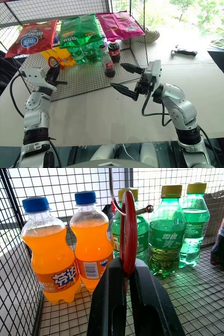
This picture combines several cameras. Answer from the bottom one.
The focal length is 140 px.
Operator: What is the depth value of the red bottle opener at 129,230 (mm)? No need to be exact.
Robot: 66 mm
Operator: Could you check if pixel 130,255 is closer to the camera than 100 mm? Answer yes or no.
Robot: yes
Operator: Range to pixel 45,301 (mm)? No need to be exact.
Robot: 241 mm
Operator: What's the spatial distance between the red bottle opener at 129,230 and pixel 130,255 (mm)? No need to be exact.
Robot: 12 mm
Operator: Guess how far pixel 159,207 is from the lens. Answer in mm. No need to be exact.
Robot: 244 mm
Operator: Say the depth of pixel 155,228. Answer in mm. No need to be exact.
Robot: 242 mm
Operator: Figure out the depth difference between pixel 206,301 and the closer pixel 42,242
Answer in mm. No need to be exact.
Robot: 29 mm
